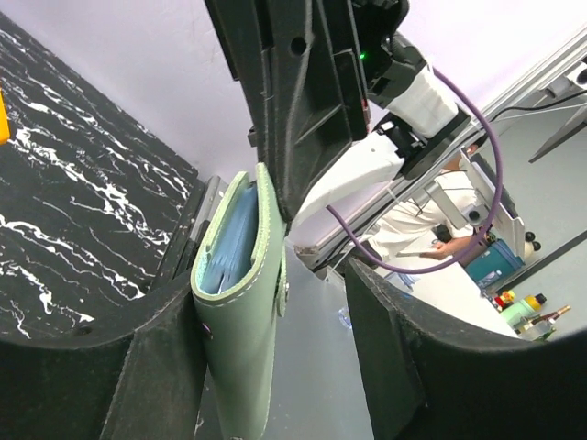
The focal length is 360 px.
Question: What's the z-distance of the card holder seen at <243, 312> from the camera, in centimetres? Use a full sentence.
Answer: The z-distance from the camera to the card holder seen at <243, 312> is 11 centimetres.

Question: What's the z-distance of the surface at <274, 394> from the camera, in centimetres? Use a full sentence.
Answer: The z-distance from the camera to the surface at <274, 394> is 43 centimetres.

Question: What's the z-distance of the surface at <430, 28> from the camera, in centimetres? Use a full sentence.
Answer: The z-distance from the camera to the surface at <430, 28> is 63 centimetres.

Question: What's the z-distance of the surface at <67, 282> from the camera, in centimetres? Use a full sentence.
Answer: The z-distance from the camera to the surface at <67, 282> is 33 centimetres.

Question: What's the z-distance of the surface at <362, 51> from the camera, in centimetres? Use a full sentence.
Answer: The z-distance from the camera to the surface at <362, 51> is 29 centimetres.

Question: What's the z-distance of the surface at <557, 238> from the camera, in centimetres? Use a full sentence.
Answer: The z-distance from the camera to the surface at <557, 238> is 262 centimetres.

